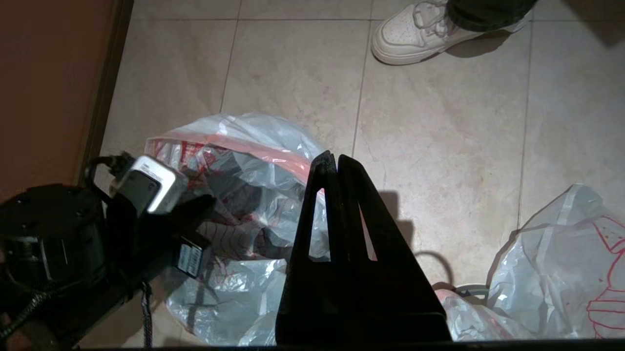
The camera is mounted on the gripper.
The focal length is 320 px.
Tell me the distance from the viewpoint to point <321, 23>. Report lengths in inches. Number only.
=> 26.0
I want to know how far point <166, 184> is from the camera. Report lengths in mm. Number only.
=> 251
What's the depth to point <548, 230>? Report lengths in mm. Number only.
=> 479
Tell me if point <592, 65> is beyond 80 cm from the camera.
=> No.
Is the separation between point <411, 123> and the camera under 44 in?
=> Yes.
